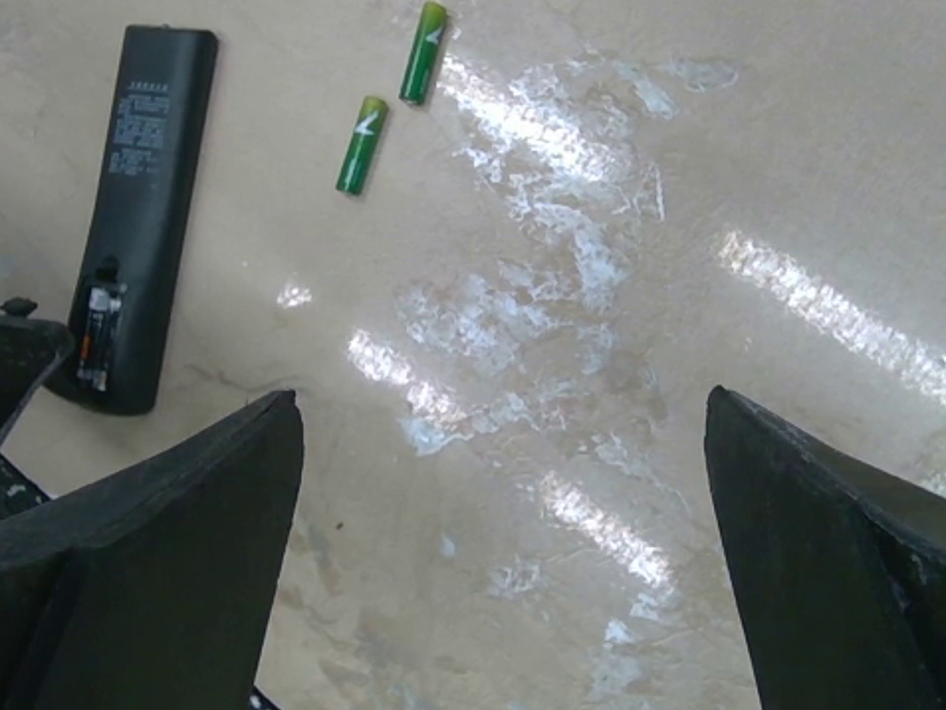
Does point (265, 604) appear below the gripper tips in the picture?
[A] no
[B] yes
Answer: B
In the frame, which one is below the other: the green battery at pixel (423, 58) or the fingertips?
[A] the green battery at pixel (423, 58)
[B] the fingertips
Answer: B
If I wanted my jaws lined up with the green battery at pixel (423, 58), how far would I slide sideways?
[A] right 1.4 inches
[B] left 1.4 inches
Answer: B
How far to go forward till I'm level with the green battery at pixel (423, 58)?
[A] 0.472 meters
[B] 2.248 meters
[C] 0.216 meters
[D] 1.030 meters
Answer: C
